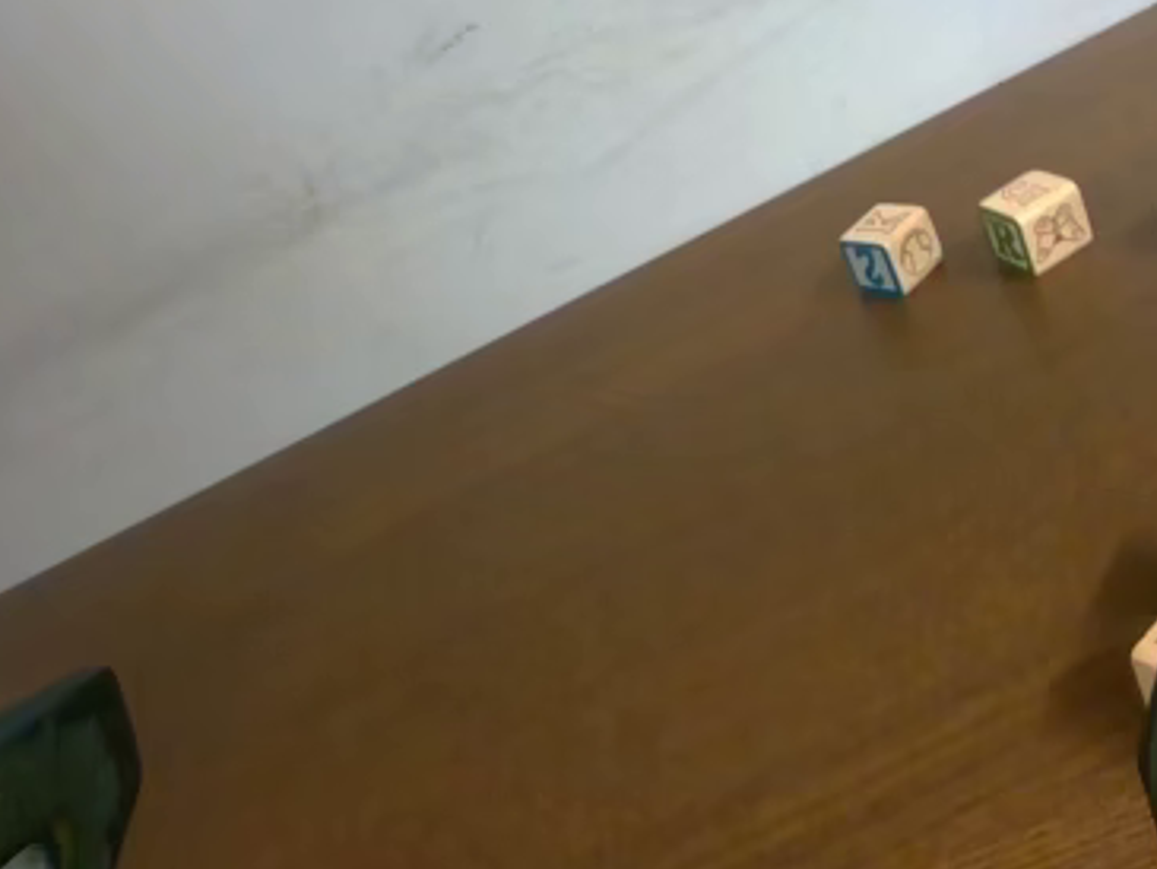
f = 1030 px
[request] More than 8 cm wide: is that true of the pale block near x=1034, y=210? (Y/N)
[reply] N
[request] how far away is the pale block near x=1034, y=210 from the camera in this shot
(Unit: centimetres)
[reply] approximately 42.4 cm
